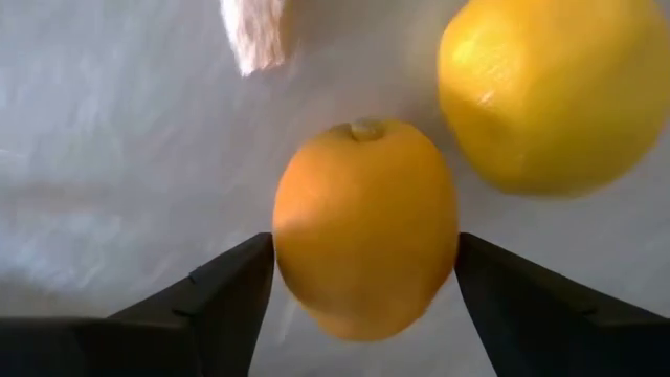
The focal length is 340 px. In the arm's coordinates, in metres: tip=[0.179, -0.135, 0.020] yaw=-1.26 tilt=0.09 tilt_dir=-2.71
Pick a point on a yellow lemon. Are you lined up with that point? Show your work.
Yellow lemon: pixel (544, 94)
Spot straight below the gripper: (368, 250)
Offset right in the picture ≈ 0.035 m
Offset up in the picture ≈ 0.052 m
Picture right, in the arm's axes = (cos(yaw), sin(yaw)) = (cos(-1.26), sin(-1.26)) = (0.306, -0.952)
Picture up, in the arm's axes = (-sin(yaw), cos(yaw)) = (0.952, 0.306)
Move = offset right * picture right + offset up * picture up = 0.035 * (0.306, -0.952) + 0.052 * (0.952, 0.306) = (0.060, -0.017) m
Goal = tip + move = (0.179, -0.135) + (0.060, -0.017) = (0.239, -0.152) m
Length of the move = sqrt(0.060^2 + (-0.017)^2) = 0.062 m
Lined up (within 0.02 m)? 0.062 >= 0.02, so no
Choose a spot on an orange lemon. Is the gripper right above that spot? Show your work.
Orange lemon: pixel (364, 226)
Spot straight below the gripper: (368, 250)
Offset right in the picture ≈ -0.004 m
Offset up in the picture ≈ 0.020 m
Picture right, in the arm's axes = (cos(yaw), sin(yaw)) = (cos(-1.26), sin(-1.26)) = (0.306, -0.952)
Picture up, in the arm's axes = (-sin(yaw), cos(yaw)) = (0.952, 0.306)
Move = offset right * picture right + offset up * picture up = -0.004 * (0.306, -0.952) + 0.020 * (0.952, 0.306) = (0.018, 0.010) m
Goal = tip + move = (0.179, -0.135) + (0.018, 0.010) = (0.197, -0.125) m
Length of the move = sqrt(0.018^2 + 0.010^2) = 0.021 m
Lined up (within 0.02 m)? 0.021 >= 0.02, so no
